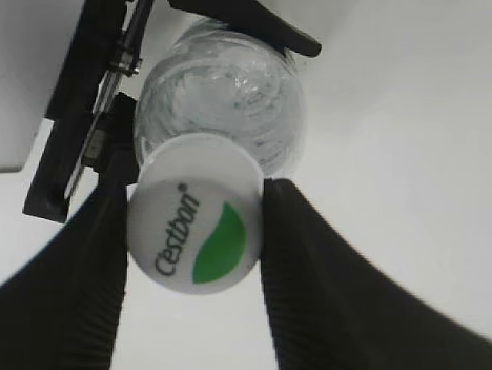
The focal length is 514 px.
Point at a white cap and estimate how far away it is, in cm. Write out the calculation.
Position in the image: (196, 229)
Edge pixels: (193, 294), (197, 133)
Span in pixels = √((197 − 193)² + (294 − 133)²) = 161 px
Actual span ≈ 3.8 cm
Depth = focal length × actual span / span in pixels = 514 × 3.8 / 161 = 12.1 cm
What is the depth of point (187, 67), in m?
0.180
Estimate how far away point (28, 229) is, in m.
0.339
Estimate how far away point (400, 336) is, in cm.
6.4
